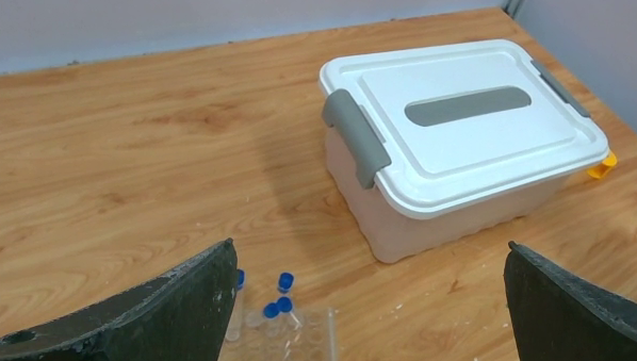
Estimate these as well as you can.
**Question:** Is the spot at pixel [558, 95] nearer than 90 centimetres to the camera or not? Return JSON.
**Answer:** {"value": true}

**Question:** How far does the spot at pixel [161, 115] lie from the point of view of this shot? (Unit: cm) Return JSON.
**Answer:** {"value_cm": 63.3}

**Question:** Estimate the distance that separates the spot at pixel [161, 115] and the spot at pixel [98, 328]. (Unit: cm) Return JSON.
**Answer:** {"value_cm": 58.7}

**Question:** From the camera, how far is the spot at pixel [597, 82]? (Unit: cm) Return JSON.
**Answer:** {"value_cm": 85.5}

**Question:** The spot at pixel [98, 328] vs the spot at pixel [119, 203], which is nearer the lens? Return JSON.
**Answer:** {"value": "spot at pixel [98, 328]"}

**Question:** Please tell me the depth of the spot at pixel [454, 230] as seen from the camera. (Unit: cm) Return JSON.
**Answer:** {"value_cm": 51.4}

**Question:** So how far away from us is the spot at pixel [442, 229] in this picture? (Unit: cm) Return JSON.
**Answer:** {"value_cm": 49.7}

